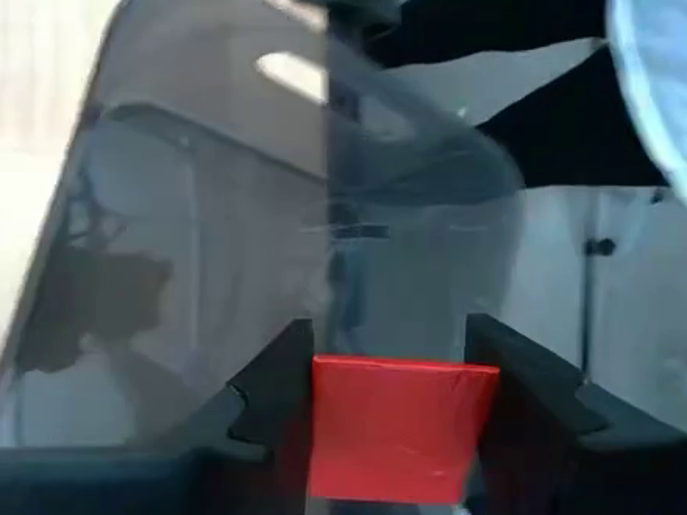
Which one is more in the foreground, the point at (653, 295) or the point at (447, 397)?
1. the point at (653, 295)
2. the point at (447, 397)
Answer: 2
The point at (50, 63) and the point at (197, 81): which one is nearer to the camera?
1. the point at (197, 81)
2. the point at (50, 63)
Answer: 2
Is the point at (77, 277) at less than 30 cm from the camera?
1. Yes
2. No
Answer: 1
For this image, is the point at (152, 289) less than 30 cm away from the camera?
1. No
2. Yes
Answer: 2
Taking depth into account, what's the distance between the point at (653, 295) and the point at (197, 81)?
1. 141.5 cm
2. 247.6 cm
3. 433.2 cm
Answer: 2
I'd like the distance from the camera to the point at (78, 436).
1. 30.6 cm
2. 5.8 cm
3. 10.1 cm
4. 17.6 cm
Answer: 4
